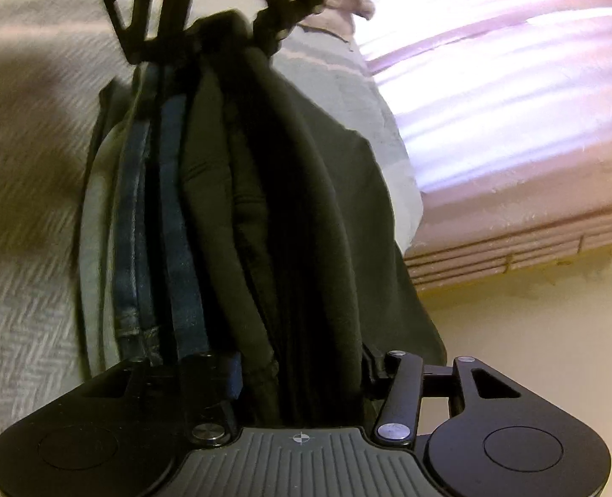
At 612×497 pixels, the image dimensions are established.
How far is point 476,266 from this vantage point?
1399 millimetres

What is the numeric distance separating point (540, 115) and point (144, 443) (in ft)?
5.408

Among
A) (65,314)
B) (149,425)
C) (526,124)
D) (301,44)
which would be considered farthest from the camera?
(526,124)

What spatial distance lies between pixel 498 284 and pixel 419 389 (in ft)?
5.424

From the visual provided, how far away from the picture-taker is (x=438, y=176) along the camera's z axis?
143.7 centimetres

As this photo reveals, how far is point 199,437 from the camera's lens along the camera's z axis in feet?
0.170

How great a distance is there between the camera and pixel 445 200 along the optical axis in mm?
1442

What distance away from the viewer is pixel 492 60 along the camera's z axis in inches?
41.94

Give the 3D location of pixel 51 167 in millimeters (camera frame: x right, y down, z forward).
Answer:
(-197, -66, 178)

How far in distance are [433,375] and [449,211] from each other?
1533 millimetres

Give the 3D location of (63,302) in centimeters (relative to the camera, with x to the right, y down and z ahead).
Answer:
(-16.8, 3.6, 16.7)

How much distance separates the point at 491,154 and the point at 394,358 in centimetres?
152.0

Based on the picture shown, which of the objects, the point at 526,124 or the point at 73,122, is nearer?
the point at 73,122

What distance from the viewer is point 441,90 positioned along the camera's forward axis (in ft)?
4.133

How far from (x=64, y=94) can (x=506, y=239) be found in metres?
1.589

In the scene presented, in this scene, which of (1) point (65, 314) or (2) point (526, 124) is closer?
(1) point (65, 314)

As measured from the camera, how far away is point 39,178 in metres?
0.167

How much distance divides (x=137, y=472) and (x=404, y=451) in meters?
0.050

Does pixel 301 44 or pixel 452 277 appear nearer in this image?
pixel 301 44

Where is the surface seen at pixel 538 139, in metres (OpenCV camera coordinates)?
(1.091, -0.519, 1.098)

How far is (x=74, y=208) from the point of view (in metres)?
0.190

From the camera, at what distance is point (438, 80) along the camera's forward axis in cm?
124.5

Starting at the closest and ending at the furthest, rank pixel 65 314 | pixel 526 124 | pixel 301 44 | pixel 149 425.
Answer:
pixel 149 425
pixel 65 314
pixel 301 44
pixel 526 124
